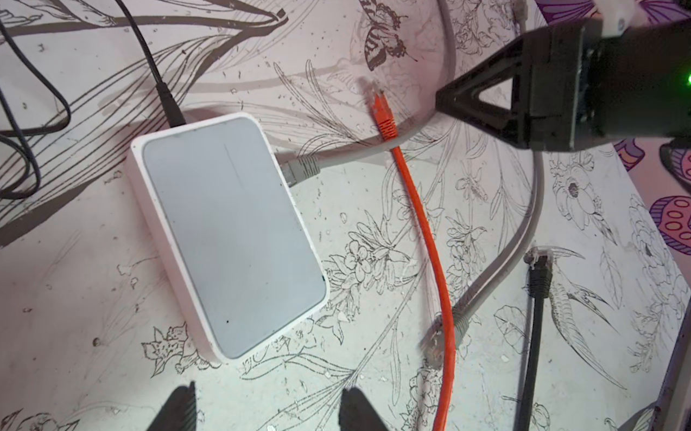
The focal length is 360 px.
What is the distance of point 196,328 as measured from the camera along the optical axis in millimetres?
152

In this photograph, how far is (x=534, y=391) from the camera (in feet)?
1.04

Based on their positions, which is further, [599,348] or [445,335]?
[599,348]

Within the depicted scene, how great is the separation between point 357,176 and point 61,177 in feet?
0.58

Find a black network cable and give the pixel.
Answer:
[537, 271]

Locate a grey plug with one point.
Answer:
(300,167)

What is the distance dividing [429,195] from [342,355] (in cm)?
14.1

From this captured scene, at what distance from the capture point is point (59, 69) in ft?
0.49

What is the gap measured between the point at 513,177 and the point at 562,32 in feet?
0.61

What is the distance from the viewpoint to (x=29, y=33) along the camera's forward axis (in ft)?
0.47

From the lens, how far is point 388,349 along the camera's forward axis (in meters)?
0.24

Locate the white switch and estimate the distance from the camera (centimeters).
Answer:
(235, 231), 16.4 centimeters

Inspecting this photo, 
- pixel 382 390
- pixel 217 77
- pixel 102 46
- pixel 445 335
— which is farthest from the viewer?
pixel 445 335

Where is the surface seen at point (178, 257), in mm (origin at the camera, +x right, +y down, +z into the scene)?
(-71, 17, 145)

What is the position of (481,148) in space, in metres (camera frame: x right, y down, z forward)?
(0.119, -0.059, 0.370)

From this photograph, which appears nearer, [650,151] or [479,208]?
[479,208]

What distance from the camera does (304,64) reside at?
0.25 meters

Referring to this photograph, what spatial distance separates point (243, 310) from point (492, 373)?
0.679 feet

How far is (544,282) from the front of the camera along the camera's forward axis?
34.6cm

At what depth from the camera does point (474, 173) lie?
0.35 metres
